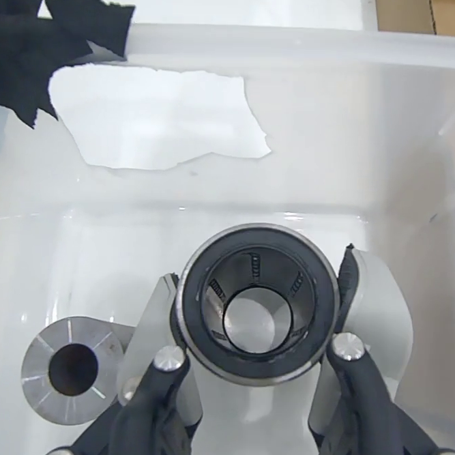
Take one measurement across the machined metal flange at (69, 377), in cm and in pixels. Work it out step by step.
Actual size: about 3.8 cm
Edge pixels: (58, 424), (85, 316)
Size in the image = sqrt((85 - 58)^2 + (424 - 316)^2) = 111 px
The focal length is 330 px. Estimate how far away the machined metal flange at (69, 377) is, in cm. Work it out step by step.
Depth = focal length * actual size / size in the image = 330 * 3.8 / 111 = 11.3 cm
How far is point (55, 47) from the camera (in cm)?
9.1
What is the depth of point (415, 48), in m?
0.091
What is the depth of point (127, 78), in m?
0.100
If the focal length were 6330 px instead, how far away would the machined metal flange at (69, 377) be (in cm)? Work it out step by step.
Depth = focal length * actual size / size in the image = 6330 * 3.8 / 111 = 216.7 cm
